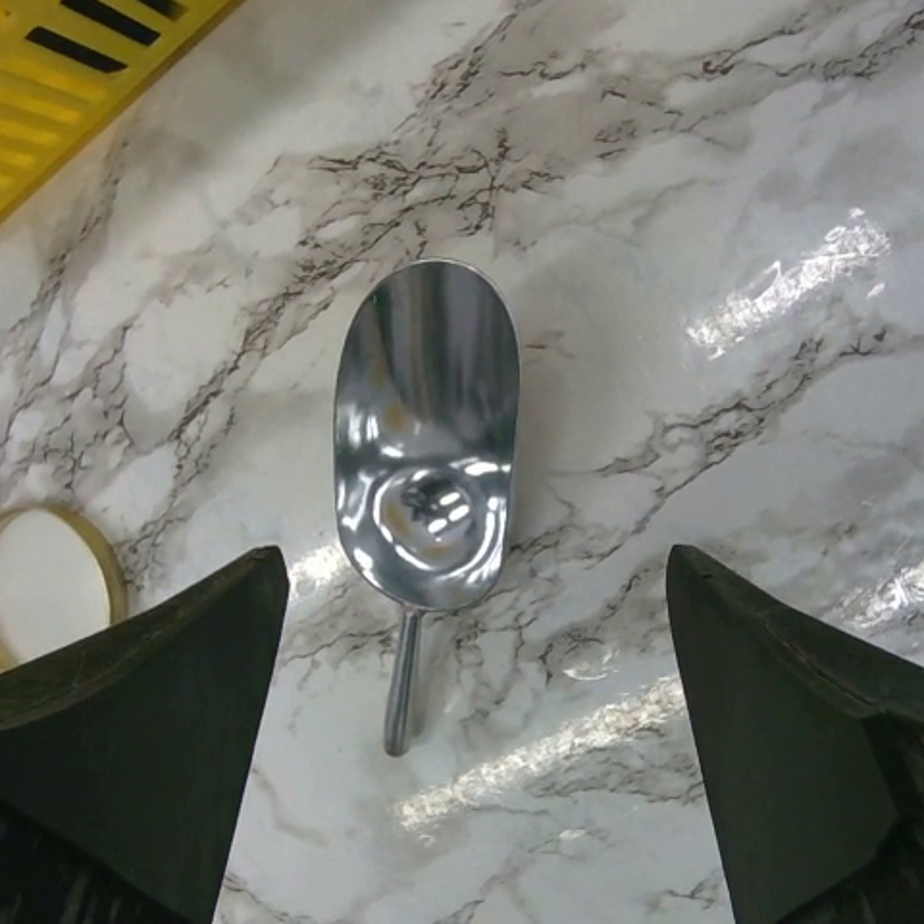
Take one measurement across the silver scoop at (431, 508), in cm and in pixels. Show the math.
True size ≈ 5.7 cm
Opposite edges: (335, 508), (511, 508)
Size in pixels = 511 - 335 = 176 px
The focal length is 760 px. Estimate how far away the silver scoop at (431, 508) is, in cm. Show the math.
Depth = focal length · true size / size in pixels = 760 · 5.7 / 176 = 24.6 cm
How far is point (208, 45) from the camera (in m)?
0.296
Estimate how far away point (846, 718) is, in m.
0.073
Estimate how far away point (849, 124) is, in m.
0.232
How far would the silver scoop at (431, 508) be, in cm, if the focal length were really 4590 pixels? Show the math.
Depth = focal length · true size / size in pixels = 4590 · 5.7 / 176 = 148.7 cm
